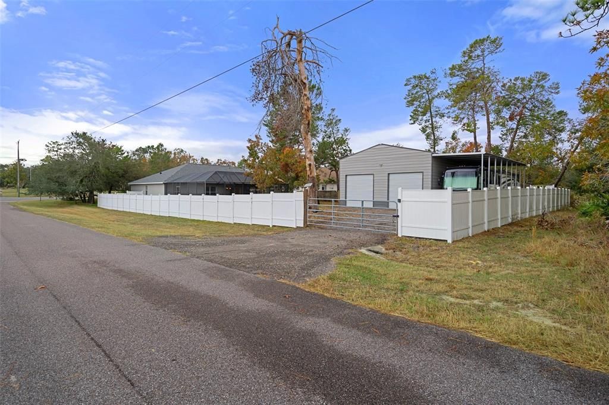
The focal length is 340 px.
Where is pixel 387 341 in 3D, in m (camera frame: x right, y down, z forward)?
(0.79, 1.33, 3.29)

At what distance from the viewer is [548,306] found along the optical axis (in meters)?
4.35

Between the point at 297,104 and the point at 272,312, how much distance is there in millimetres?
14016

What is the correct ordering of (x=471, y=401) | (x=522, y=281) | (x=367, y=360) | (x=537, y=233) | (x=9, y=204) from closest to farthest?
1. (x=471, y=401)
2. (x=367, y=360)
3. (x=522, y=281)
4. (x=537, y=233)
5. (x=9, y=204)

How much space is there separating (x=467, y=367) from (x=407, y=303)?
157 centimetres

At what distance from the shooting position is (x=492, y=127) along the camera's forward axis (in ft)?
99.6

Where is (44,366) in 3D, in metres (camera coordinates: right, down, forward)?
(-2.13, 1.35, 2.82)

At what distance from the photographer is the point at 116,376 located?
8.77 feet

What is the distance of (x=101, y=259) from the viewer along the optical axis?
7438 mm

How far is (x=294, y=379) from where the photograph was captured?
8.57ft

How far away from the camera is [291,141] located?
1058 inches

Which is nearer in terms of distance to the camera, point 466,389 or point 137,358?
point 466,389

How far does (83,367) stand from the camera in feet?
9.18

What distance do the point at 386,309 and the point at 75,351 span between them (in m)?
3.25

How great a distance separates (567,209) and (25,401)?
93.4 ft

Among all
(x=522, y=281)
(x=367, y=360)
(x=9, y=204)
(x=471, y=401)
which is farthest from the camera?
(x=9, y=204)

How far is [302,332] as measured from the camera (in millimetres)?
3496

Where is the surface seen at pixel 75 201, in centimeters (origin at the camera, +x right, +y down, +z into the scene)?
(-2639, -17, 3966)

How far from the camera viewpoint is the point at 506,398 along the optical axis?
2387 mm

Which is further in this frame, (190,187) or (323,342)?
(190,187)

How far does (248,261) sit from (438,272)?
3.74 metres

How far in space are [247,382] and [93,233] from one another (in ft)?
40.2

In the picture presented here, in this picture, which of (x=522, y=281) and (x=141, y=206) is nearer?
(x=522, y=281)
